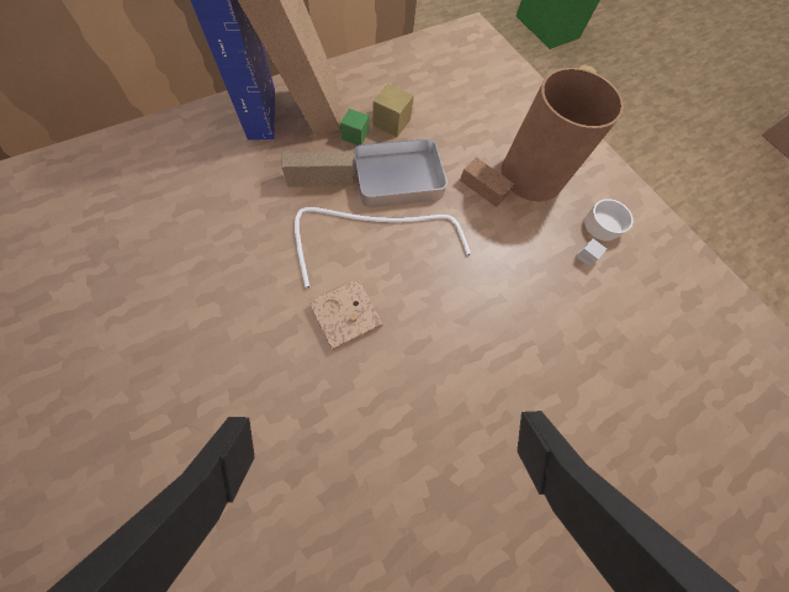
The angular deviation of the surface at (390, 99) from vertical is 90 deg.
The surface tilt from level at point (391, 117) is 89 deg.
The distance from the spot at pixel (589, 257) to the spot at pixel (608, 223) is 79 mm.
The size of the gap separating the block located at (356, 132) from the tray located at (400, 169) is 19 mm.
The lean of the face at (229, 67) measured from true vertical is 0 deg.
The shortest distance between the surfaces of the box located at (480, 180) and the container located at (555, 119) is 9 mm.
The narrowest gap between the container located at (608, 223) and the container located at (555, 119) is 50 mm.
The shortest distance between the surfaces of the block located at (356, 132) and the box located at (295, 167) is 51 mm.
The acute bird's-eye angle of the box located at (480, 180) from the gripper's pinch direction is 42 deg.
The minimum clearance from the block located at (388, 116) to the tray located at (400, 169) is 31 mm.
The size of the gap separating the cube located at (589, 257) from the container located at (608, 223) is 24 mm.
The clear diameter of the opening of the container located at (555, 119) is 94 mm.
